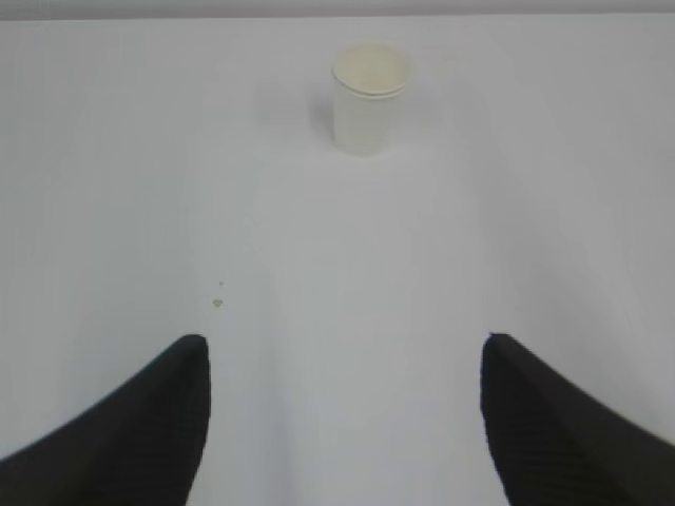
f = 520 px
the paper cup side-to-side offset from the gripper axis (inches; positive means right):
1.0
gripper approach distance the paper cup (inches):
15.3
